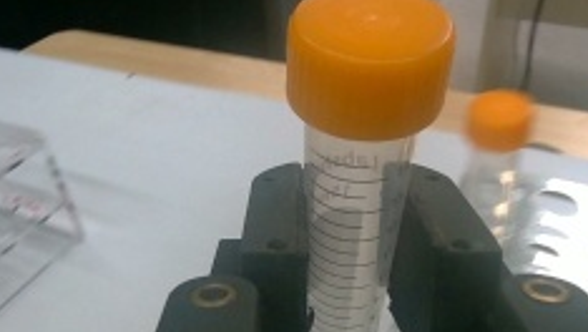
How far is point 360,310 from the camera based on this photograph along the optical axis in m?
0.089

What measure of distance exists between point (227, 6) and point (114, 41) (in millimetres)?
938

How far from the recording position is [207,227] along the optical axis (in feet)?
1.089

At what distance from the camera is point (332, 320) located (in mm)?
91

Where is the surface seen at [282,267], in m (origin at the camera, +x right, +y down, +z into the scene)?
(-0.001, 0.014, 0.072)

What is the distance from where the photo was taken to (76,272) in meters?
0.308

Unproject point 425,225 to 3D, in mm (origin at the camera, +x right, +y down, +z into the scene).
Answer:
(19, 8, 77)

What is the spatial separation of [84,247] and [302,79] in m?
0.297

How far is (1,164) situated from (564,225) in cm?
26.2

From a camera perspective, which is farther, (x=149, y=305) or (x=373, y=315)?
(x=149, y=305)

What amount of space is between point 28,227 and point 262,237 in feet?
0.875

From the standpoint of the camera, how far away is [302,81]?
0.062 m

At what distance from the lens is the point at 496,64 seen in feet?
5.068

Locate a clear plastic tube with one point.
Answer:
(350, 280)

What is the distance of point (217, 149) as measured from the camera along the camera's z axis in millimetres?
400

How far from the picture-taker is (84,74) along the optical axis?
0.520 metres

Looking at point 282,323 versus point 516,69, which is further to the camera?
point 516,69

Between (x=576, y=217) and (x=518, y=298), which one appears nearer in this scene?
(x=518, y=298)
